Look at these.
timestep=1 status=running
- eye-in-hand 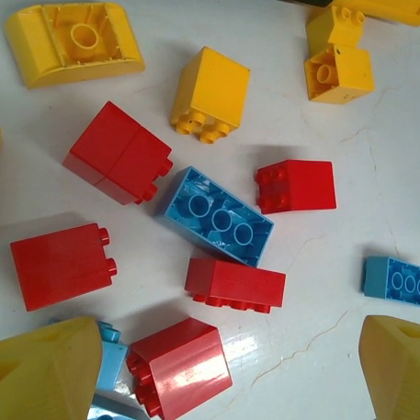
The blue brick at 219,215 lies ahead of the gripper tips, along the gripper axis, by 11.6 cm.
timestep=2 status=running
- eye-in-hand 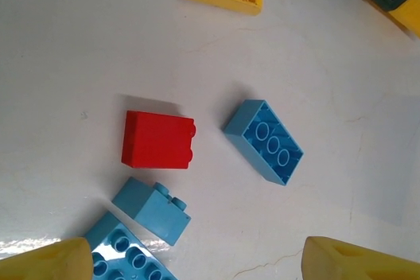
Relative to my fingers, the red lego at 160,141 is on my left.
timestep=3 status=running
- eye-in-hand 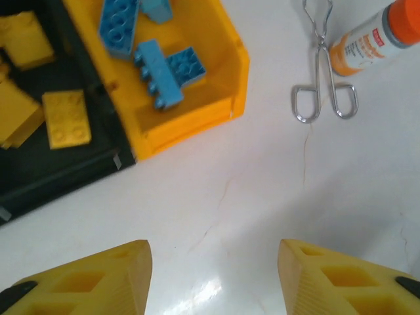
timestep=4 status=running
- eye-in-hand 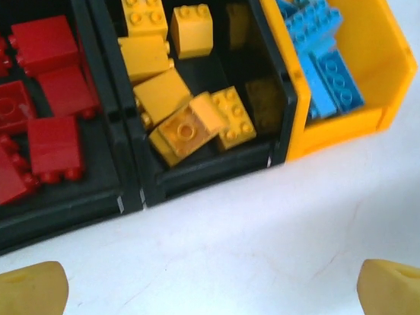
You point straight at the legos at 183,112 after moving 2.1 cm to the left and 0.9 cm up.
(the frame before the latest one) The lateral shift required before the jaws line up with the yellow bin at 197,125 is 1.5 cm to the left.
